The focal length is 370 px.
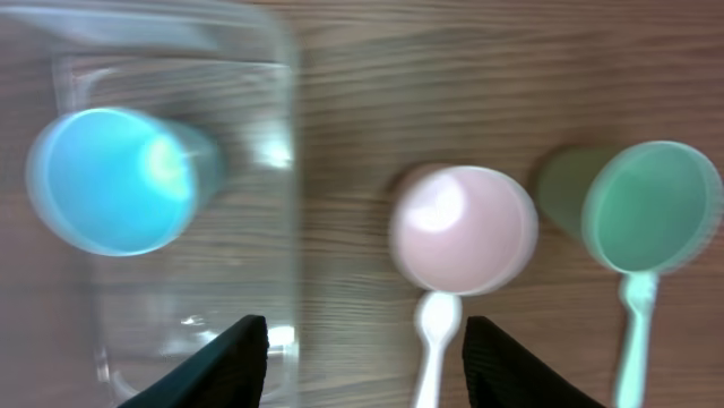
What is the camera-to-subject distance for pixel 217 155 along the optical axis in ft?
0.878

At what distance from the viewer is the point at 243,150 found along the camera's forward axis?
269mm

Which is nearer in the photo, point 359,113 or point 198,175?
point 198,175

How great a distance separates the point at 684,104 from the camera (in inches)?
10.84

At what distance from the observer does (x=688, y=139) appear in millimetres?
282

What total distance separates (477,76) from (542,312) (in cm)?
20.3

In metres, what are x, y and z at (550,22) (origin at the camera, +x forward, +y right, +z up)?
(0.257, 0.136, 0.127)

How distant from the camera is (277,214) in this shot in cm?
28.2

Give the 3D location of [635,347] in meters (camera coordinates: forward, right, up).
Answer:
(0.315, 0.240, -0.125)

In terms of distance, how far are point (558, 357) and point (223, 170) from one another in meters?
0.325

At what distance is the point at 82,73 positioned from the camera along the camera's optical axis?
0.252 m

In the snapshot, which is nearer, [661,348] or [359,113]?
[359,113]

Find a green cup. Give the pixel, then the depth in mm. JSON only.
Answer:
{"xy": [649, 206], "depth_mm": 235}

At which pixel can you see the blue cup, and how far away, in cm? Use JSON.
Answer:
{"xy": [113, 179], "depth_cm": 22.3}

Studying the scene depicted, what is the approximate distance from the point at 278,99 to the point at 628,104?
26.0 cm

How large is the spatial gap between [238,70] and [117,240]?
135 millimetres

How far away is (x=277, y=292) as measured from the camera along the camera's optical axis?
29.7cm

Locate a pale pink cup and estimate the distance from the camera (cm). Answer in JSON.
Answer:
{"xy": [464, 230], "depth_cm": 23.0}

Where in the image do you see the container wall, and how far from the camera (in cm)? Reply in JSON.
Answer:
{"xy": [283, 170], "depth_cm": 27.4}

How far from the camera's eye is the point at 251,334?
8.5 centimetres

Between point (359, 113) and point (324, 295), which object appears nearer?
point (359, 113)

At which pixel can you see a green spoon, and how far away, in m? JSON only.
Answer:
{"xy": [634, 329], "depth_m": 0.311}
